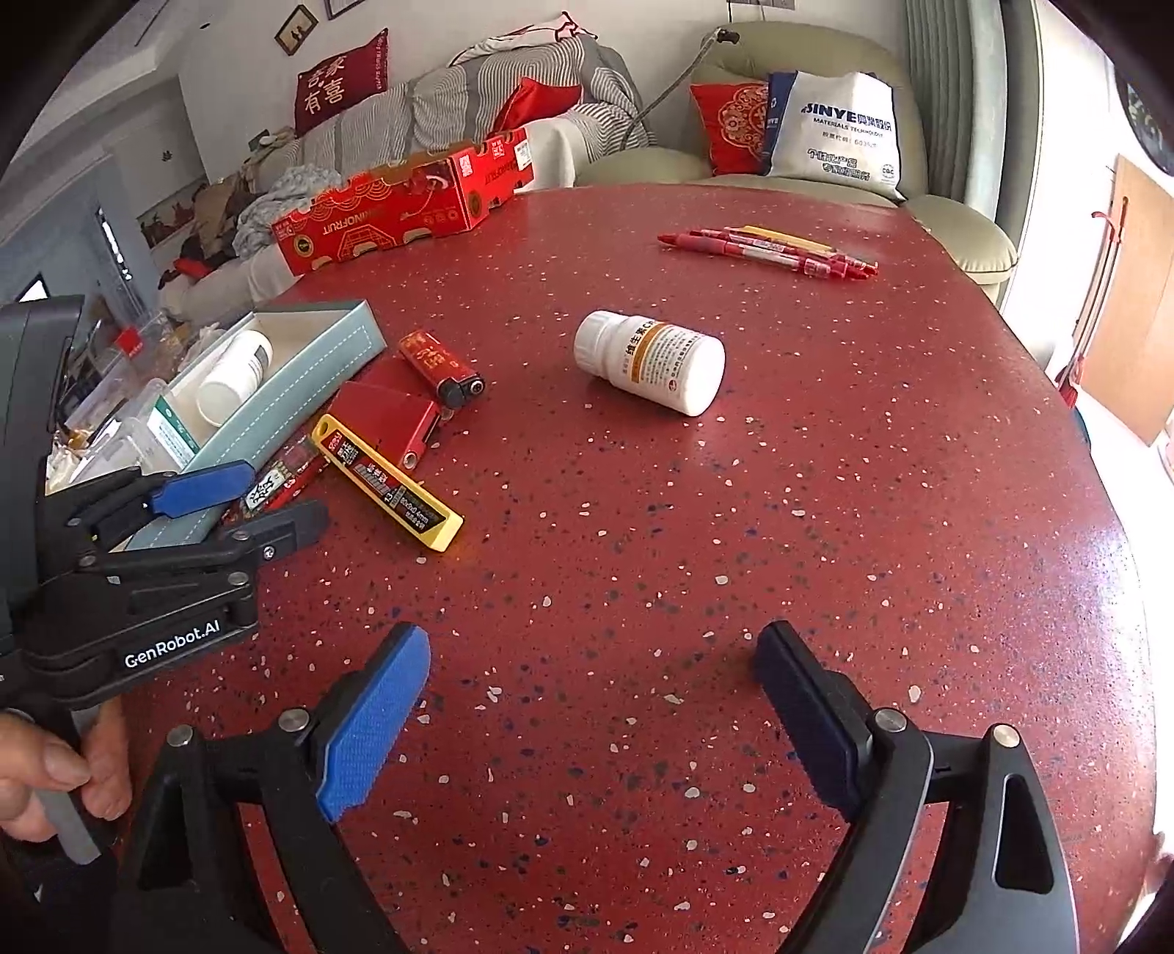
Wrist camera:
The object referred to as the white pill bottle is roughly 0.064 m long.
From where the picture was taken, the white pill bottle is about 0.164 m away.
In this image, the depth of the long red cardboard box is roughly 0.386 m.
